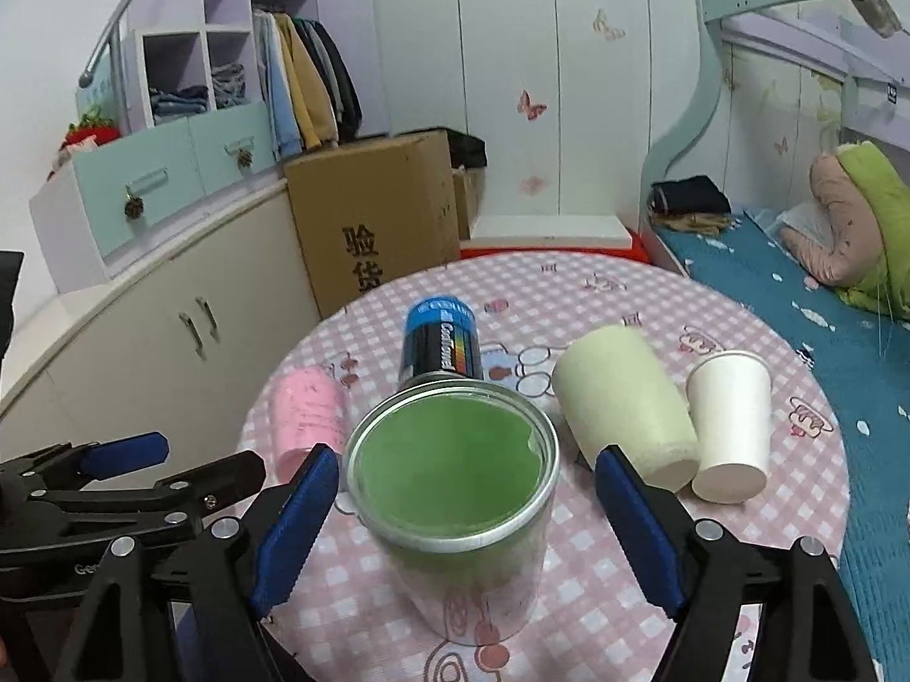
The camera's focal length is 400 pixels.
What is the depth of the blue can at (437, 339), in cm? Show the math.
Actual size ≈ 5.7 cm
Endpoints: (404, 344), (476, 335)
Apparent size = √((476 - 404)² + (344 - 335)²) = 73 px
Depth = focal length × actual size / apparent size = 400 × 5.7 / 73 = 31.2 cm
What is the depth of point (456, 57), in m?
1.32
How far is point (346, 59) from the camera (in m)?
1.29
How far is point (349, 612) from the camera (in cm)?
18.5
